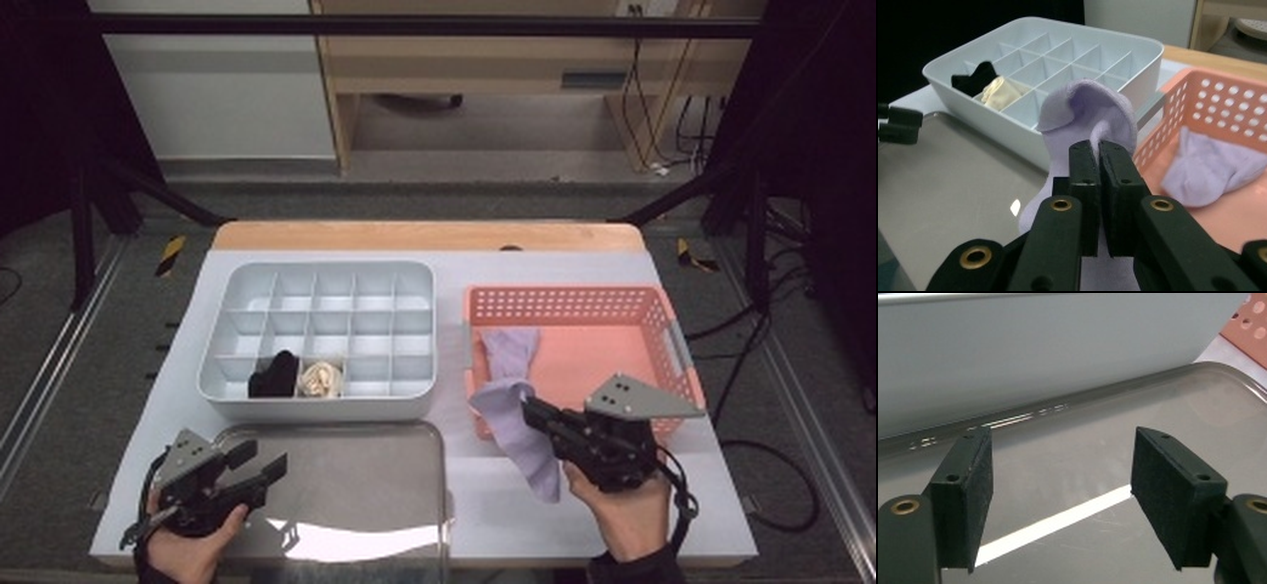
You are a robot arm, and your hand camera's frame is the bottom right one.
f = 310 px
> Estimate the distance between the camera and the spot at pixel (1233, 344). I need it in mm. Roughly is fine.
314 millimeters
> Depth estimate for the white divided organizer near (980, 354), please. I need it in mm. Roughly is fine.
130 millimeters
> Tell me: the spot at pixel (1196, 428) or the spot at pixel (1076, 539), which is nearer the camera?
the spot at pixel (1076, 539)
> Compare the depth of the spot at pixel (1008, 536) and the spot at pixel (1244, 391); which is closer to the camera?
the spot at pixel (1008, 536)
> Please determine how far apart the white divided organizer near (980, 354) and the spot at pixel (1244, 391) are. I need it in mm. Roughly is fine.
219 millimeters
